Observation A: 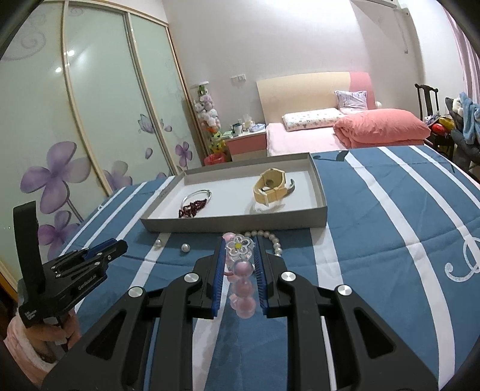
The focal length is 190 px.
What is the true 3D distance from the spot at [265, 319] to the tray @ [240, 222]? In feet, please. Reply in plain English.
The tray @ [240, 222] lies at a distance from the spot at [265, 319] of about 0.5 feet.
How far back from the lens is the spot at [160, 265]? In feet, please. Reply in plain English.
From the lens, the spot at [160, 265] is about 0.8 feet away.
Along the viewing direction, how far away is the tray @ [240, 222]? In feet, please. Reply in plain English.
The tray @ [240, 222] lies at roughly 0.9 feet from the camera.
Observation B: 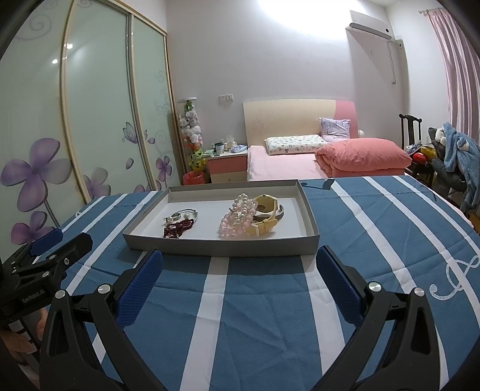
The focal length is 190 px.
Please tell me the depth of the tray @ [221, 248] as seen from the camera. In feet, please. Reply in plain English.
The photo places the tray @ [221, 248] at a depth of 0.8 feet.
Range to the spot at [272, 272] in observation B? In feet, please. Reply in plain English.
From where the picture was taken, the spot at [272, 272] in observation B is about 0.7 feet away.
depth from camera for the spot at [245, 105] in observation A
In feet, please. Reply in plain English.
The spot at [245, 105] in observation A sits 6.9 feet from the camera.
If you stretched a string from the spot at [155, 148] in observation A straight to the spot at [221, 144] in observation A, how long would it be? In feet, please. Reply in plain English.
The spot at [155, 148] in observation A and the spot at [221, 144] in observation A sit about 2.9 feet from each other.
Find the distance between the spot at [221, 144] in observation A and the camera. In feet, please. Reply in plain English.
Along the camera's viewing axis, the spot at [221, 144] in observation A is 7.1 feet out.
